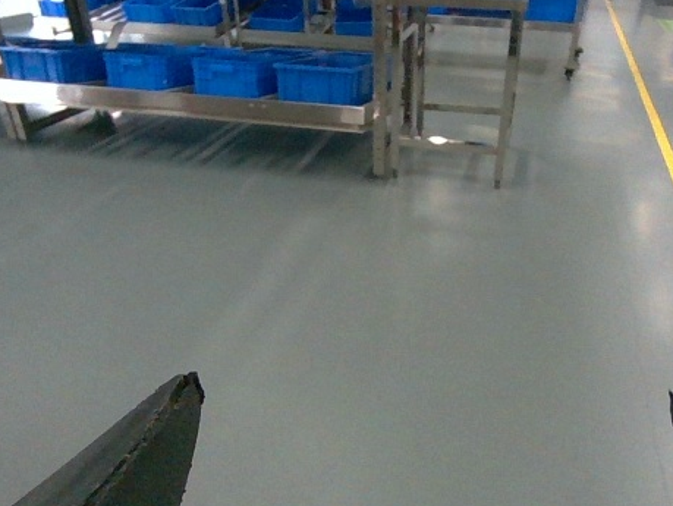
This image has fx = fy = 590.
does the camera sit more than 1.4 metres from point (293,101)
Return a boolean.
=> True
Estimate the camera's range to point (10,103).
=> The depth is 3.05 metres.
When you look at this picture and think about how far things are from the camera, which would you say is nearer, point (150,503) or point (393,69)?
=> Point (150,503) is in front.
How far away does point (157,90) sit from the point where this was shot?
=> Close to 2.70 metres.
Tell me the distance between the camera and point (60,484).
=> 0.08 metres or so.
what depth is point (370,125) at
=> 2.50 metres or so.
